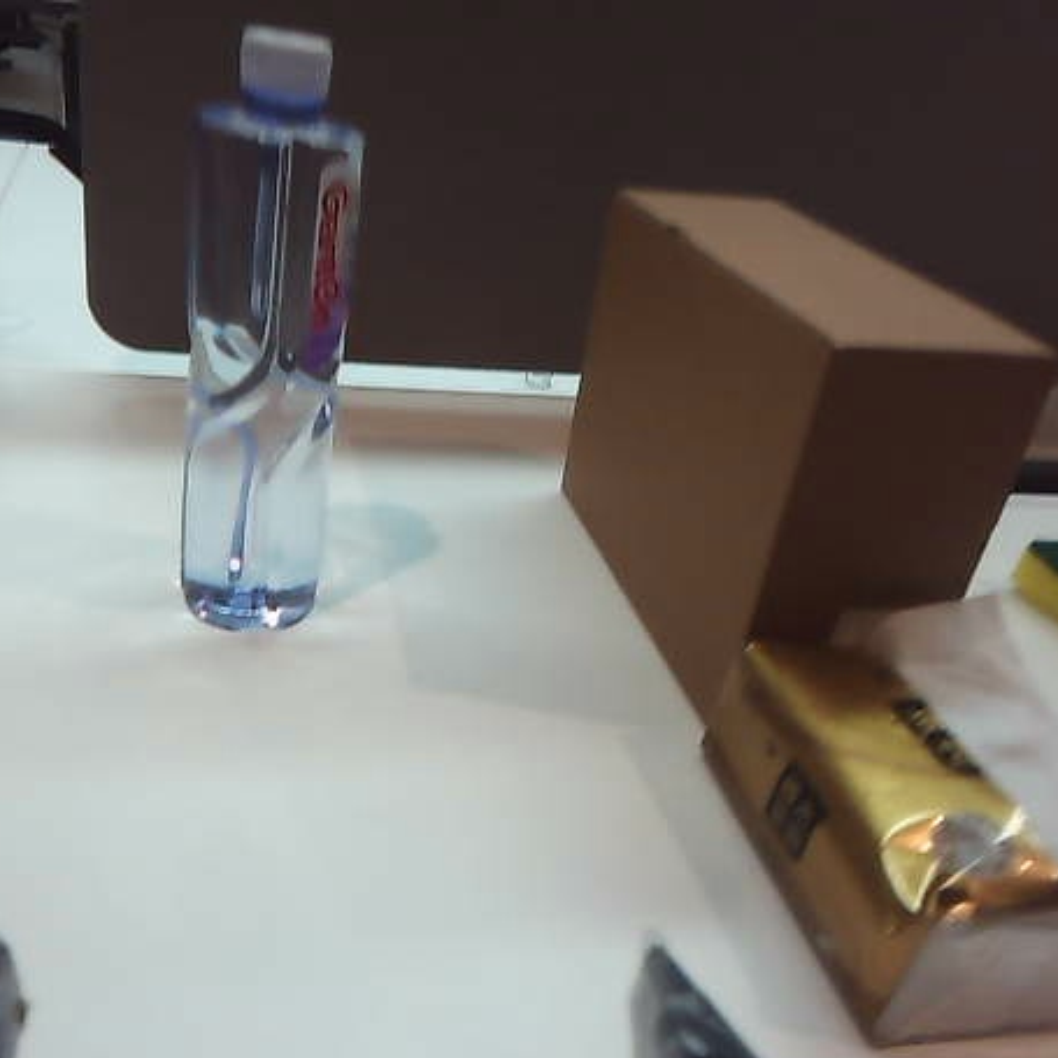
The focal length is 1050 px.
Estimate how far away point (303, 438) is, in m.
0.435
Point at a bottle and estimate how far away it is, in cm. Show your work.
Position in the image: (268, 326)
Edge pixels: (189, 324), (345, 333)
Span in the image = √((345 − 189)² + (333 − 324)²) = 156 px
Real span ≈ 6.1 cm
Distance = focal length × real span / span in the image = 1050 × 6.1 / 156 = 41.1 cm
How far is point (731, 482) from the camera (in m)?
0.428
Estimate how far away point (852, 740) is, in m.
0.360
